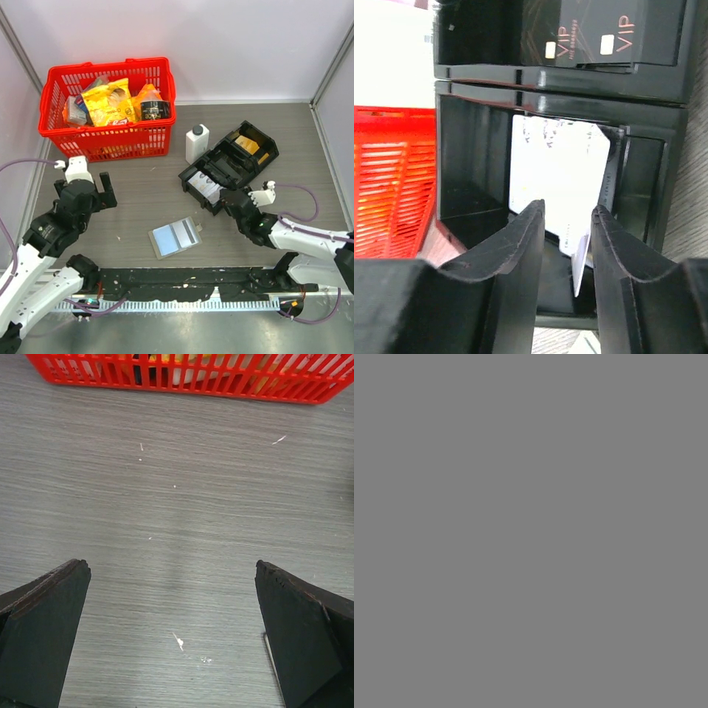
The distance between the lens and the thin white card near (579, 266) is 18 centimetres.
